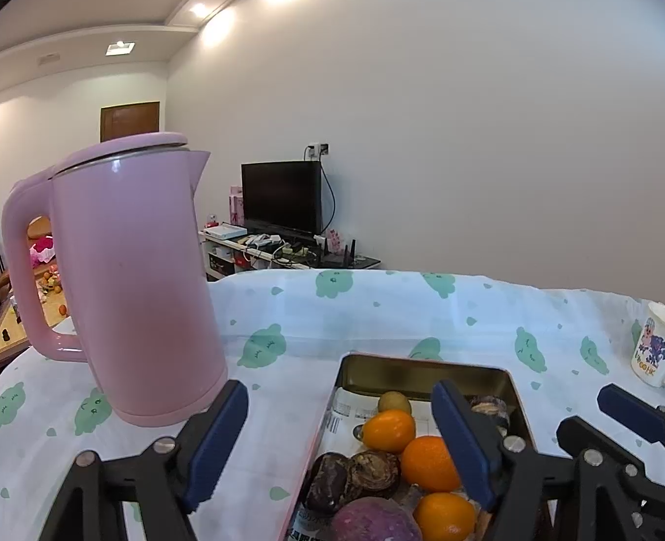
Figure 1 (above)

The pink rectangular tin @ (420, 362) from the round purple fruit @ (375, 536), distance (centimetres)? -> Roughly 15.6 centimetres.
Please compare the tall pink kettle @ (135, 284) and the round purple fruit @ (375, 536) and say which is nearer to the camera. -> The round purple fruit is nearer the lens.
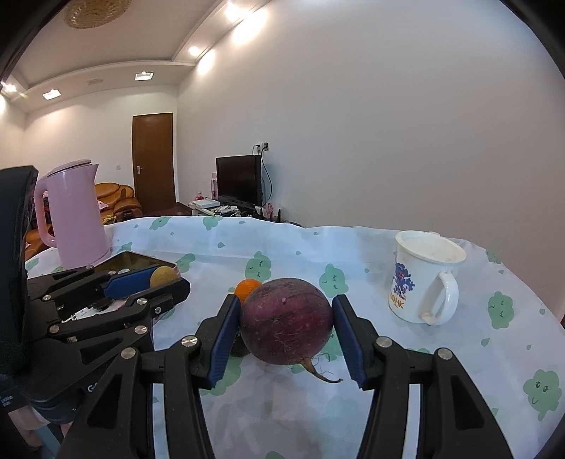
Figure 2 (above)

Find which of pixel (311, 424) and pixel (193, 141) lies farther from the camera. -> That's pixel (193, 141).
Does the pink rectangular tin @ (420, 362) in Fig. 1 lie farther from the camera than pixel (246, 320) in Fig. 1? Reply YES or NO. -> NO
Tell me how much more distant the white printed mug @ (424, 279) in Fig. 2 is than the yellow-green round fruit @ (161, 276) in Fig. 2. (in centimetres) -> Close to 5.9 centimetres.
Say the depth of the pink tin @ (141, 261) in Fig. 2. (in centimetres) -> Its depth is about 30.4 centimetres.
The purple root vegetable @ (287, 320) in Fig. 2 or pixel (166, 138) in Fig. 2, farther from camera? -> That would be pixel (166, 138) in Fig. 2.
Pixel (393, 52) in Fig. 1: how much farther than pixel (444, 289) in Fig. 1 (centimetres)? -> Looks like 92.1 centimetres.
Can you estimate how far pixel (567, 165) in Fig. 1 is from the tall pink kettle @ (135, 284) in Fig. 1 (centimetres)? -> 141.1 centimetres or so.
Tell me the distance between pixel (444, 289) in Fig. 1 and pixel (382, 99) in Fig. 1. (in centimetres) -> roughly 142.3 centimetres
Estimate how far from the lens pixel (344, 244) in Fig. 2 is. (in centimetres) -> Somewhere near 35.1 centimetres.
